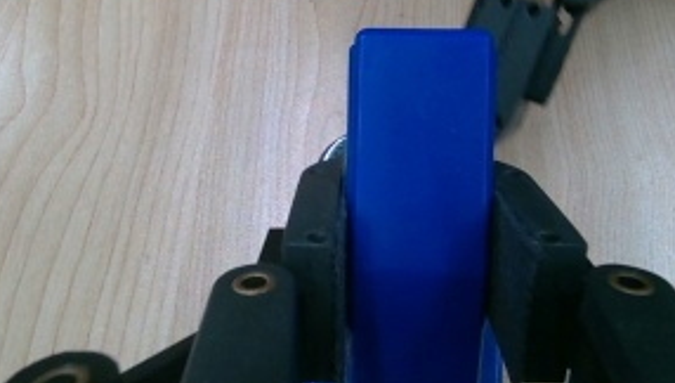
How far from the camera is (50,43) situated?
203 mm

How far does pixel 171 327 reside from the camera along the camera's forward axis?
16.0cm

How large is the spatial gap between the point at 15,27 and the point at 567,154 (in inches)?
8.53

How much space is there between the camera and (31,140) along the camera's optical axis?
0.616ft

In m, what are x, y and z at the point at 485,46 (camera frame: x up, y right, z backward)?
(0.022, 0.023, -0.077)

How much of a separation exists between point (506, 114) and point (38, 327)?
6.02 inches

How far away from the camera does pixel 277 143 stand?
0.179 metres

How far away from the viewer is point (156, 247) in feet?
0.557

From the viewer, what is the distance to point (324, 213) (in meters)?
0.074

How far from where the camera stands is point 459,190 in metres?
0.075

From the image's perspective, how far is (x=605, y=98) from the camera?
0.175m

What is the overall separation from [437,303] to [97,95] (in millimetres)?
165

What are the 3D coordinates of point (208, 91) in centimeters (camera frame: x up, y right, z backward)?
(3.7, -4.7, -18.9)

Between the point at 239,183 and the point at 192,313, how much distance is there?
0.044m

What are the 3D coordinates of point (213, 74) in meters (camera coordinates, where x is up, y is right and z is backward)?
(0.044, -0.046, -0.191)

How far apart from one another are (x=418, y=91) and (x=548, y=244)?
2.9 centimetres

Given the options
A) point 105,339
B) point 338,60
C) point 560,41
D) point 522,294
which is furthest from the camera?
point 338,60

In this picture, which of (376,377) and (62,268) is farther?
(62,268)

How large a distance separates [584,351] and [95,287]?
0.149 m

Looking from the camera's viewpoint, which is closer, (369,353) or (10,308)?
(369,353)

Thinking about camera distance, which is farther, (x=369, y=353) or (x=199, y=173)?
(x=199, y=173)

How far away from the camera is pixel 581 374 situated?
6.6 centimetres

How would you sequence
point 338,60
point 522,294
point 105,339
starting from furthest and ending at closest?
point 338,60 > point 105,339 > point 522,294
